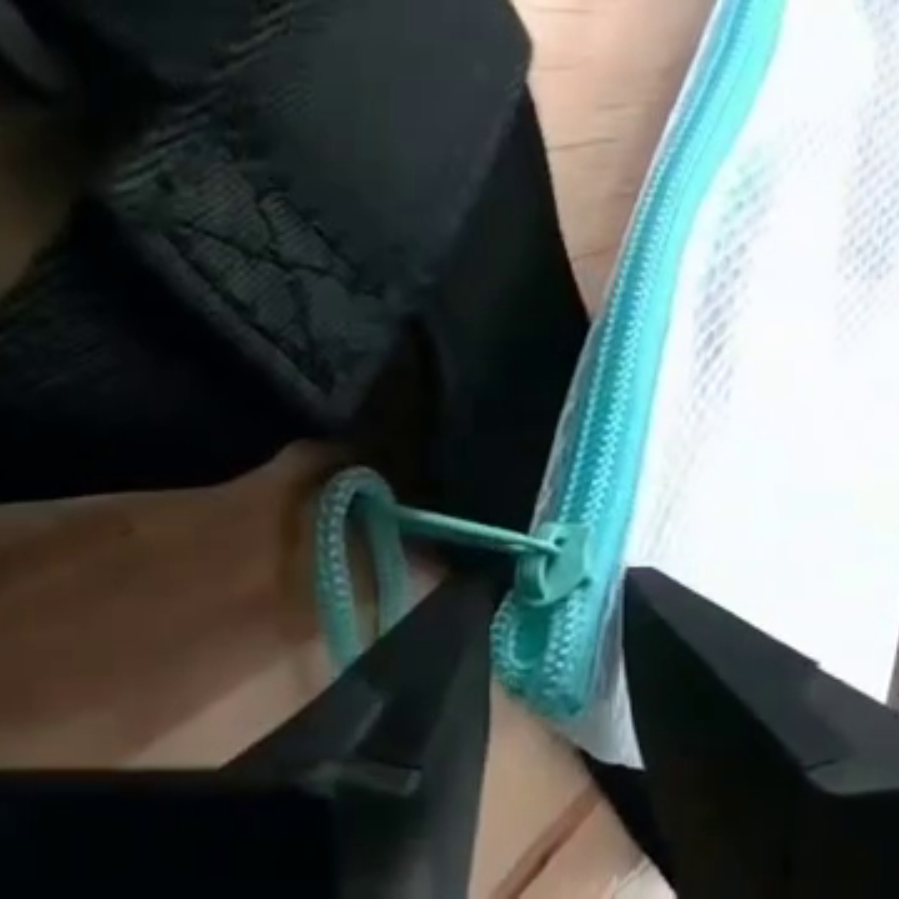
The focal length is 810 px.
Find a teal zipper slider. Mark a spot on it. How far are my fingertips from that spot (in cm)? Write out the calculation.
Where the fingertips would meet: at (555, 597), depth ≈ 11.0 cm
Teal zipper slider: at (555, 573), depth ≈ 11.1 cm
Ahead = object depth - fingertip depth = 11.1 - 11.0 = 0.1 cm
Right of the fingertips ≈ 0.0 cm
Down from the fingertips ≈ -0.3 cm
Straight-line distance = √(ahead² + right² + down²) = √(0.1² + 0.0² + (-0.3)²) = 0.3 cm
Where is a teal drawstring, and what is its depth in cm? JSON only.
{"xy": [355, 498], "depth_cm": 10.9}
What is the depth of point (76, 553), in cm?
7.9
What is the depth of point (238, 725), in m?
0.098
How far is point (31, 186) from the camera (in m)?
0.069
